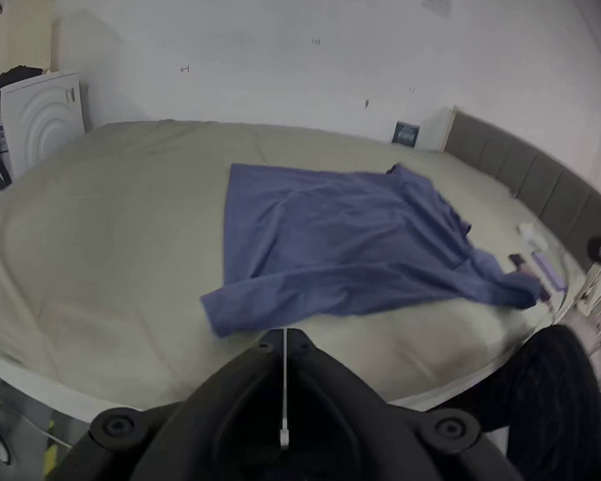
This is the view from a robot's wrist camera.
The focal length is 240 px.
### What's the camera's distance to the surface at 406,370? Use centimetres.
I'd say 23.0 centimetres.

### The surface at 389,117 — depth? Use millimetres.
Close to 1207 millimetres.

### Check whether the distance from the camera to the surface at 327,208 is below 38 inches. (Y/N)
Y

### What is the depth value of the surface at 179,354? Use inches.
8.0 inches, roughly.

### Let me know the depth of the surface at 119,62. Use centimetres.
Close to 74.9 centimetres.

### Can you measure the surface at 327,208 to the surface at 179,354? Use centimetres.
The distance is about 35.9 centimetres.

